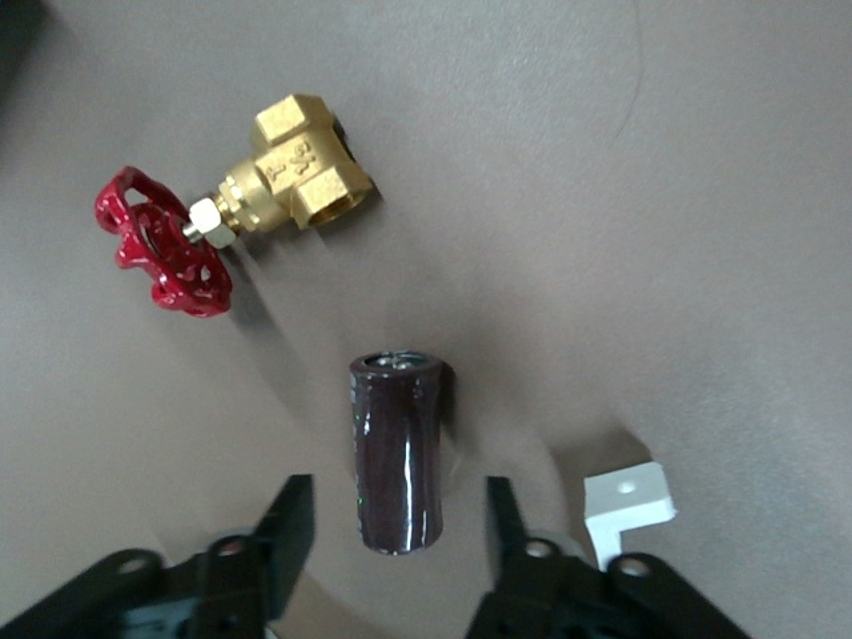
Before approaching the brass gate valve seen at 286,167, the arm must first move 33 millimeters left and 110 millimeters up.
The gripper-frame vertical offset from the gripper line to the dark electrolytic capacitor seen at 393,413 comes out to 35 millimeters up.
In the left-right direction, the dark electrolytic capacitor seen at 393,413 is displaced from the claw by 1 millimeter left.
